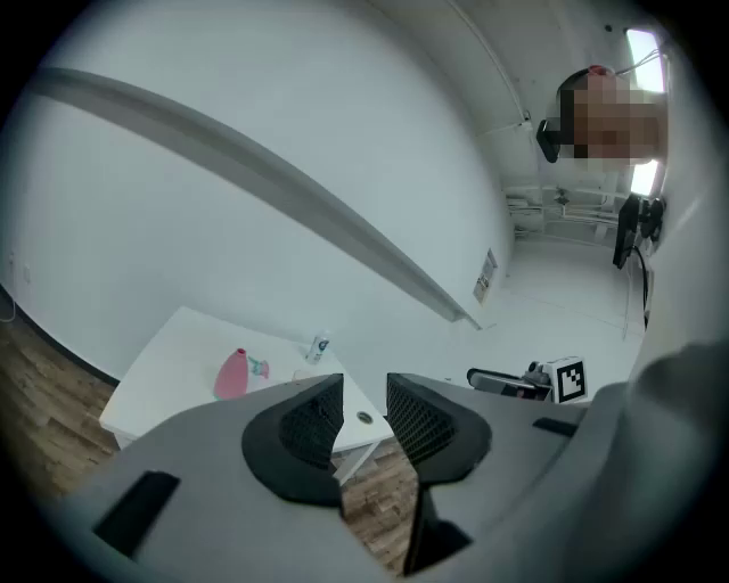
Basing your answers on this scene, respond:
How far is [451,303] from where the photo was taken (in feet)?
5.19

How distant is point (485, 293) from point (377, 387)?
163.9 cm

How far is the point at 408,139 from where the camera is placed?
804 millimetres

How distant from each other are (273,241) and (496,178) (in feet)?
7.39

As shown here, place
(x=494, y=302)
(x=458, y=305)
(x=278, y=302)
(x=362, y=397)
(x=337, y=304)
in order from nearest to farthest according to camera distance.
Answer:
(x=362, y=397)
(x=278, y=302)
(x=337, y=304)
(x=458, y=305)
(x=494, y=302)

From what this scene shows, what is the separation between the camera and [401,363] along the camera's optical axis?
148.5 cm

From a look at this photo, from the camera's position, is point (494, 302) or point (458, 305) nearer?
point (458, 305)

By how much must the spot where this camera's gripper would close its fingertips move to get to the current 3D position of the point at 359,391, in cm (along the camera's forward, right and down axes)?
(63.0, -3.6, 41.4)

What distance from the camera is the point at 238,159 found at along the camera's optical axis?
0.56 m

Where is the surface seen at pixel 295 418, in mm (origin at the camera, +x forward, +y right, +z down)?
(65, -32, 58)

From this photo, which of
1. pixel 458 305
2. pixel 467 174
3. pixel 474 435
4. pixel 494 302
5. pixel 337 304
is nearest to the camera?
pixel 474 435

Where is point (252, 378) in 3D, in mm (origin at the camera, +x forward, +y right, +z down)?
(469, -370, 286)

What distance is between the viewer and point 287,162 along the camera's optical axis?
22.05 inches

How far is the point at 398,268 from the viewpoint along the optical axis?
3.884 feet

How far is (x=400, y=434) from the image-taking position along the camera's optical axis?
93 millimetres

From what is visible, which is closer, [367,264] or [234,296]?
[234,296]

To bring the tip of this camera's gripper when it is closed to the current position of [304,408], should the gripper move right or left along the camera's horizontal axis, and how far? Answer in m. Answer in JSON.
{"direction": "left", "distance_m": 0.037}

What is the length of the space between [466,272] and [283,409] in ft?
5.48

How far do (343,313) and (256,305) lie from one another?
49.1cm

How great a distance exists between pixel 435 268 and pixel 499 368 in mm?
1695

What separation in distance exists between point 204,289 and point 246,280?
0.683 feet

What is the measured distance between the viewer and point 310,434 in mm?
75

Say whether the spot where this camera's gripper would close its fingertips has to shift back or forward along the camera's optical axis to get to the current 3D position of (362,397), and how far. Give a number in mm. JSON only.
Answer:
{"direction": "forward", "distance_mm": 587}

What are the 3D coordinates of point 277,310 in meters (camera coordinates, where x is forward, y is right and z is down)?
(0.833, -0.456, 0.098)

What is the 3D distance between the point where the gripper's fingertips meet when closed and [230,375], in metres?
0.43

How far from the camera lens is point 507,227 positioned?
5.908 feet

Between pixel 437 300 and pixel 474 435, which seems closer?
pixel 474 435
